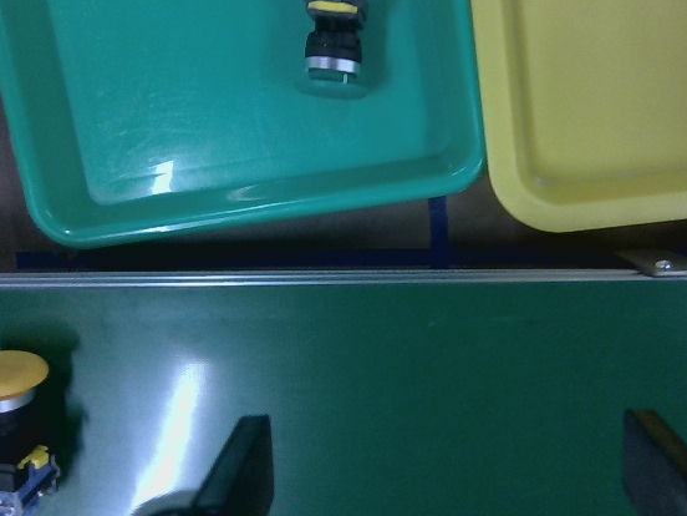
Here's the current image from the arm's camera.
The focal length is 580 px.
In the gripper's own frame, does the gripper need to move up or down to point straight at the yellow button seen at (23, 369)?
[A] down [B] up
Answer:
[A] down
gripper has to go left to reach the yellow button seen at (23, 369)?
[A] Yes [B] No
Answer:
[A] Yes
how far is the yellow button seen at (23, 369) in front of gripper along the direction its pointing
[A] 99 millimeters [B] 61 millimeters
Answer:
[A] 99 millimeters
